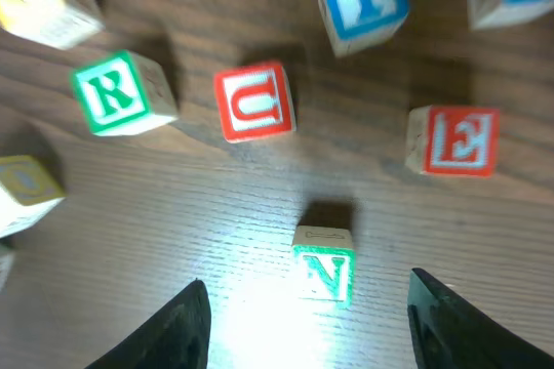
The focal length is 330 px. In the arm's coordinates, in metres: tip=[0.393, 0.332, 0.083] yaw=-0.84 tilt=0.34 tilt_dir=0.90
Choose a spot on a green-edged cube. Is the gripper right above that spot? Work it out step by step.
Green-edged cube: pixel (324, 252)
Going straight down, the gripper lands at: (307, 246)
Offset right in the image ≈ 0.008 m
Offset up in the image ≈ -0.003 m
Image right, in the arm's axes = (cos(yaw), sin(yaw)) = (cos(-0.84), sin(-0.84)) = (0.667, -0.745)
Image up, in the arm's axes = (-sin(yaw), cos(yaw)) = (0.745, 0.667)
Move = offset right × image right + offset up × image up = 0.008 × (0.667, -0.745) + (-0.003) × (0.745, 0.667) = (0.003, -0.008) m
Goal = tip + move = (0.393, 0.332) + (0.003, -0.008) = (0.396, 0.324) m
Distance to move = √(0.003² + (-0.008)²) = 0.009 m
Lined up (within 0.02 m)? 0.009 < 0.02, so yes
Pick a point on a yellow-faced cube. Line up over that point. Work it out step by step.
Yellow-faced cube: pixel (57, 24)
Going straight down, the gripper lands at: (307, 246)
Offset right in the image ≈ -0.116 m
Offset up in the image ≈ 0.101 m
Image right, in the arm's axes = (cos(yaw), sin(yaw)) = (cos(-0.84), sin(-0.84)) = (0.667, -0.745)
Image up, in the arm's axes = (-sin(yaw), cos(yaw)) = (0.745, 0.667)
Move = offset right × image right + offset up × image up = -0.116 × (0.667, -0.745) + 0.101 × (0.745, 0.667) = (-0.002, 0.154) m
Goal = tip + move = (0.393, 0.332) + (-0.002, 0.154) = (0.391, 0.486) m
Distance to move = √((-0.002)² + 0.154²) = 0.154 m
Lined up before moving (within 0.02 m)? 0.154 ≥ 0.02, so no
